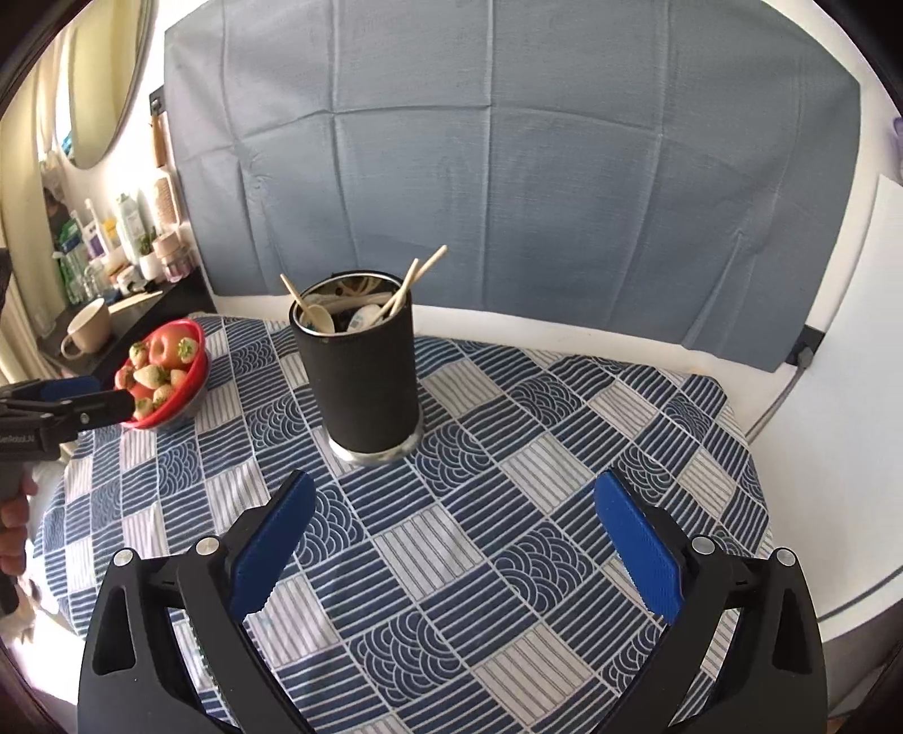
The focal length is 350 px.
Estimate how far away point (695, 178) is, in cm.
30.2
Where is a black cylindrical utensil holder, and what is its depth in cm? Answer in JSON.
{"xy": [362, 375], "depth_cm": 27.1}
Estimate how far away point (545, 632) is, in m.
0.223
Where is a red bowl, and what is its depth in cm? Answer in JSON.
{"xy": [196, 378], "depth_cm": 34.3}
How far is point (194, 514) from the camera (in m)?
0.280
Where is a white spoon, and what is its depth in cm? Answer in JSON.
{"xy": [318, 317], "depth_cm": 30.2}
